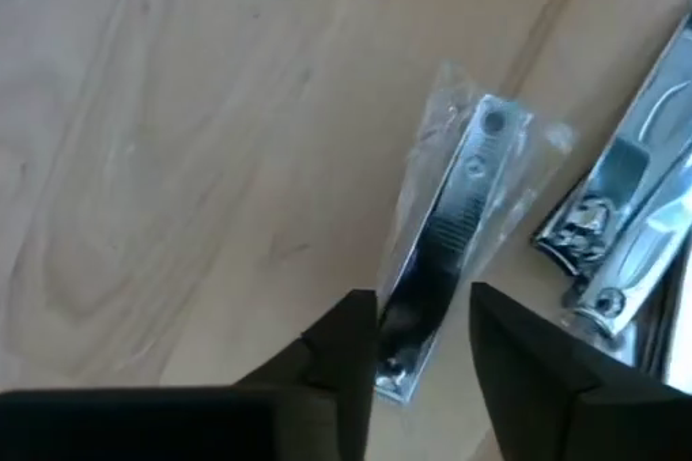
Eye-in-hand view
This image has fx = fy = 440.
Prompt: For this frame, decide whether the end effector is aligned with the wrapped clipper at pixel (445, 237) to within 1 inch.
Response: Yes

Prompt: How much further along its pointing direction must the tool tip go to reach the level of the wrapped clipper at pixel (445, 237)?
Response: I'd say 0.3 inches.

